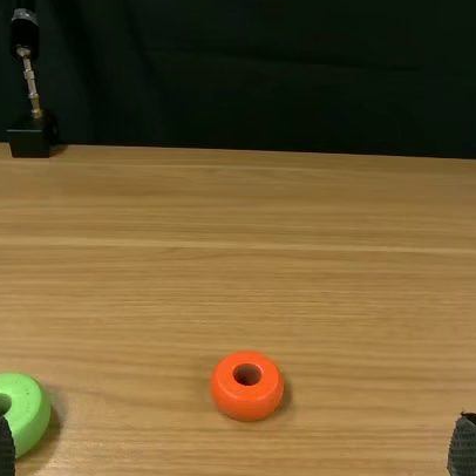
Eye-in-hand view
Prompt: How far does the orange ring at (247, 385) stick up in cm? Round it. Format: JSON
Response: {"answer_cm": 2}

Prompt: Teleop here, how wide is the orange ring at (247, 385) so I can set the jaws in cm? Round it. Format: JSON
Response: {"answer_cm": 4}

